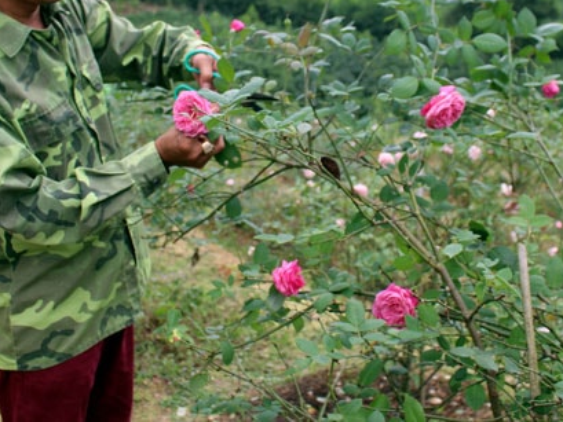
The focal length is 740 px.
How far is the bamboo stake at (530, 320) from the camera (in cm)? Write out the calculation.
Endpoints: (521, 241), (536, 397)
Physical size ≈ 30.0 cm
Size in the image = √((536 - 521)² + (397 - 241)²) = 157 px
Depth = focal length · physical size / size in the image = 740 · 30.0 / 157 = 141.4 cm
